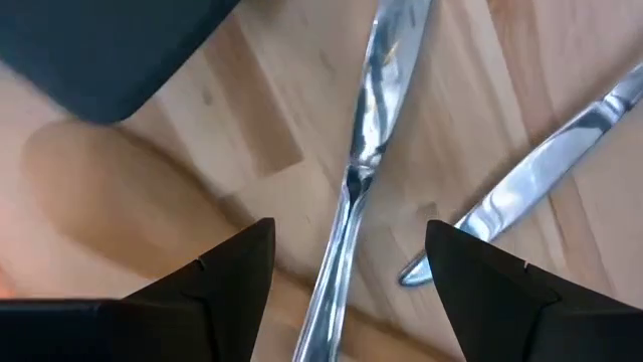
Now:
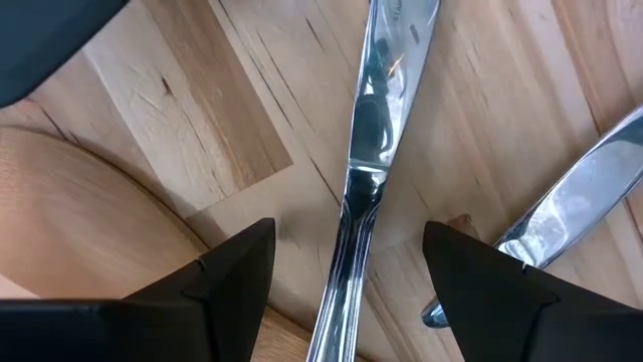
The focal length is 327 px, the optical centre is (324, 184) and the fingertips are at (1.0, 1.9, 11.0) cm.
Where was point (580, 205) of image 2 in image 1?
[516, 198]
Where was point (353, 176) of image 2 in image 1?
[350, 171]
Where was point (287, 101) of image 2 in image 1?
[301, 111]
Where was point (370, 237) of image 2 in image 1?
[359, 220]
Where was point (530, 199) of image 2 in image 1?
[481, 192]
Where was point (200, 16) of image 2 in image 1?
[237, 43]
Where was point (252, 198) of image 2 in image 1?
[270, 185]
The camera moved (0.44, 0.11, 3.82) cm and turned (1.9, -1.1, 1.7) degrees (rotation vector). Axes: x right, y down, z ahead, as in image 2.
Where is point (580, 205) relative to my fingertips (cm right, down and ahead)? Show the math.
In image 1: (516, 198)
Lens distortion: small
With the camera's turn undone = (516, 198) rotated by (-1.9, 1.1, -1.7) degrees = (525, 203)
Shift in x = 525 - 580 = -55 px
Pixels from centre = 525 - 324 = 201 px
Depth = (focal length * move right - pixels from centre * move ahead) / shift = (327 * 0.44 - 201 * 3.82) / (-55) = (143.88 - 767.82) / (-55) = -623.94 / (-55) = 11.3 cm
Right of the camera ~ 9.0 cm
Down from the camera ~ 0.7 cm
Offset = (right, down, depth) - fingertips = (9.0, 0.7, 11.3) - (1.0, 1.9, 11.0) = (8.0, -1.2, 0.3) cm
Is that point where the fingertips would close? no
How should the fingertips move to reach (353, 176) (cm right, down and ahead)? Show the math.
In image 1: (350, 171)
Lens distortion: small
With the camera's turn undone = (350, 171) rotated by (-1.9, 1.1, -1.7) degrees = (356, 181)
Shift in y = 181 - 176 = 5 px, too small to triangulate
Depth by eye ~ 11.1 cm
Right of the camera = (x - centre x) * depth / focal length = (353 - 324) * 11.1 / 327 = 1.0 cm
Down from the camera = (y - centre y) * depth / focal length = (176 - 184) * 11.1 / 327 = -0.3 cm
Offset = (right, down, depth) - fingertips = (1.0, -0.3, 11.1) - (1.0, 1.9, 11.0) = (0.0, -2.2, 0.1) cm
Is that point where the fingertips would close? no
